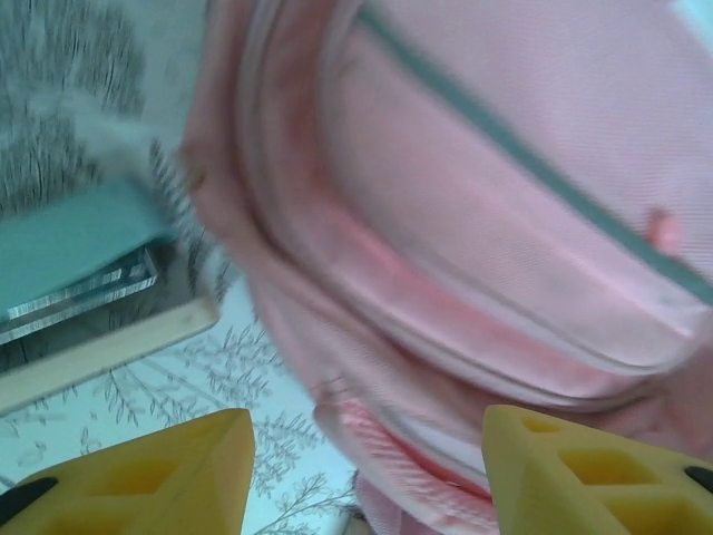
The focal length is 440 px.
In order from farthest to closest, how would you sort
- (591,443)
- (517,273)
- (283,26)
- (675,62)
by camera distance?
(675,62), (517,273), (283,26), (591,443)

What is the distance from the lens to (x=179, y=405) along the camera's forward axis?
19.7 cm

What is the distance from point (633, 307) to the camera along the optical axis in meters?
0.20

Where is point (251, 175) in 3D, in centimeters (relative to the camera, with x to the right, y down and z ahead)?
(-3.6, -3.1, 14.4)

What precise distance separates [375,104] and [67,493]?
125 mm

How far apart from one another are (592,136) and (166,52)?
18.7 centimetres

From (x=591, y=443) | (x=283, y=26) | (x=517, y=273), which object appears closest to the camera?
(x=591, y=443)

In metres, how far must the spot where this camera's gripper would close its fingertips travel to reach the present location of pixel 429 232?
0.08

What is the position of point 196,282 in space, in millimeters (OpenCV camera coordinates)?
(-74, 7, 197)

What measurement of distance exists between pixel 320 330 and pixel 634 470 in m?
0.10

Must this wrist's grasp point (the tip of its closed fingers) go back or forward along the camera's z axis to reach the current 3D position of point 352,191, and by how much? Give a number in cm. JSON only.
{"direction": "forward", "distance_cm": 4.9}

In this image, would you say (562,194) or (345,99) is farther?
(562,194)

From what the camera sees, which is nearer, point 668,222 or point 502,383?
point 502,383

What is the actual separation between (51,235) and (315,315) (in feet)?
0.32

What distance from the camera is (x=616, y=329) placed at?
0.628 ft

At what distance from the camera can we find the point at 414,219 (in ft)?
0.49

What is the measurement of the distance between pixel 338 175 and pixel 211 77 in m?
0.05

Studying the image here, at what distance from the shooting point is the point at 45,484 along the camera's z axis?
0.208ft

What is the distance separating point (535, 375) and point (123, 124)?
0.21m

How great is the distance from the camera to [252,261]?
143 millimetres

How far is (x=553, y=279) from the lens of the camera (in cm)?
17.6

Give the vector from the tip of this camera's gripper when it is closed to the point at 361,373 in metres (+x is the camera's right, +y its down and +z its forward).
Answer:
(-0.001, 0.004, 0.064)

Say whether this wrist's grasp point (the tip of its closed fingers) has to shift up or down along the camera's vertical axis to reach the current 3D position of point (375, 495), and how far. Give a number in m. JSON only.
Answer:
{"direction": "down", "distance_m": 0.082}

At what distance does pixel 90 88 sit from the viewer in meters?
0.18

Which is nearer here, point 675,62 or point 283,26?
point 283,26

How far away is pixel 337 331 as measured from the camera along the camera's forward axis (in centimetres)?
15.4

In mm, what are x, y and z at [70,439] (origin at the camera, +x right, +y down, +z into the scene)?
(-125, 74, 185)
